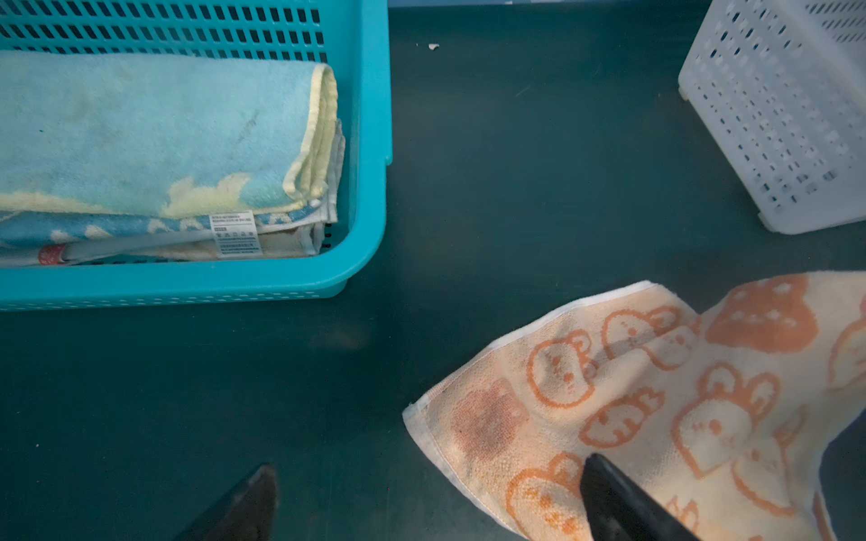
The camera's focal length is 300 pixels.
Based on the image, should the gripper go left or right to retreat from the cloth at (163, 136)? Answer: right
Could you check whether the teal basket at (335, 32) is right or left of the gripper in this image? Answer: left
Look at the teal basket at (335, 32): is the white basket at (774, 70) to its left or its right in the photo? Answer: right
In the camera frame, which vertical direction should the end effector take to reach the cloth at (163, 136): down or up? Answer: up
